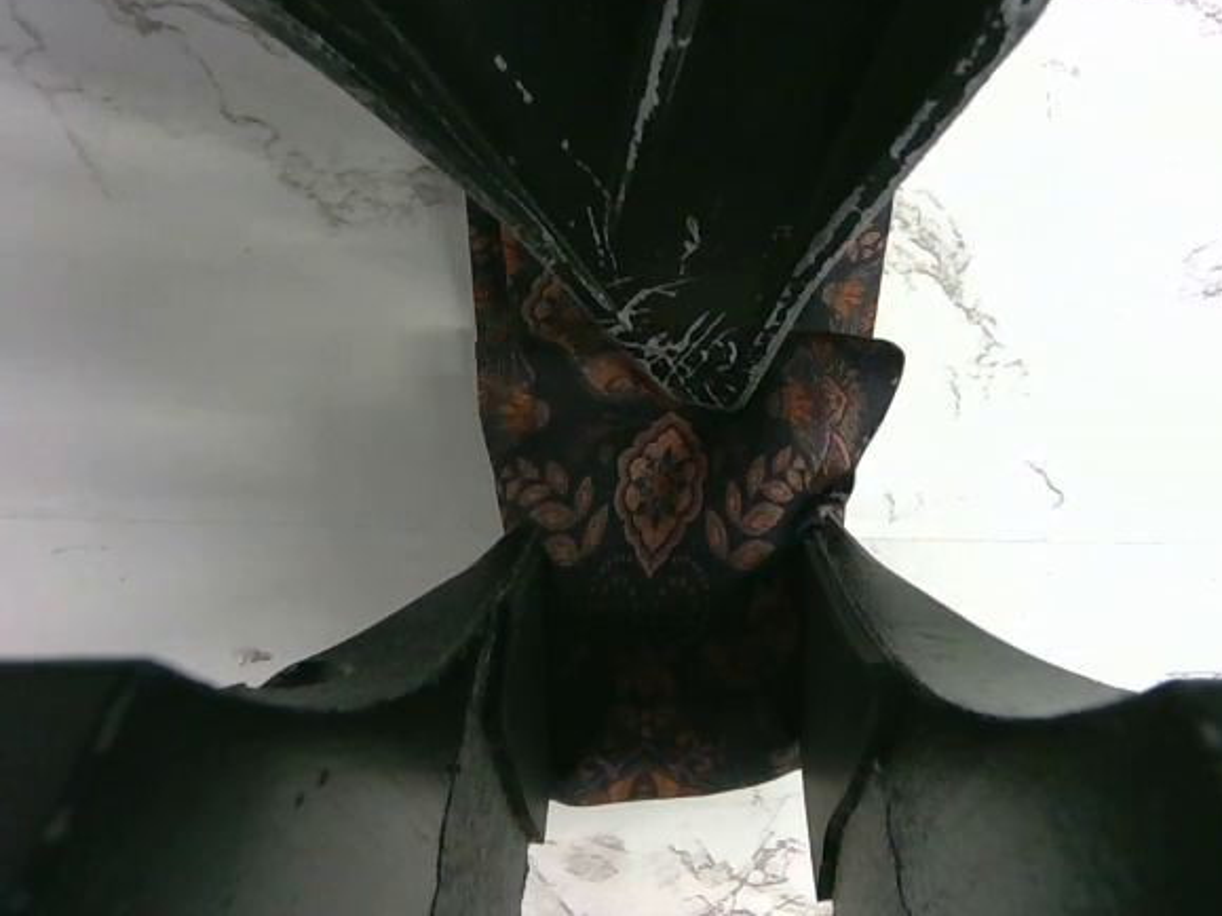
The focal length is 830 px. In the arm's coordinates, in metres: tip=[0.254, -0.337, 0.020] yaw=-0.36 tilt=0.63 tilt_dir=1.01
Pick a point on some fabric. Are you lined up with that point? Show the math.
Fabric: at (667, 509)
Going straight down, the gripper lands at: (678, 516)
Gap right in the picture ~ -0.005 m
Gap up in the picture ~ 0.014 m
Picture right, in the arm's axes = (cos(yaw), sin(yaw)) = (cos(-0.36), sin(-0.36)) = (0.936, -0.352)
Picture up, in the arm's axes = (-sin(yaw), cos(yaw)) = (0.352, 0.936)
Move = gap right * picture right + gap up * picture up = -0.005 * (0.936, -0.352) + 0.014 * (0.352, 0.936) = (0.000, 0.015) m
New position = tip + move = (0.254, -0.337) + (0.000, 0.015) = (0.254, -0.322) m
Distance to move = sqrt(0.000**2 + 0.015**2) = 0.015 m
Lined up (within 0.02 m)? 0.015 < 0.02, so yes
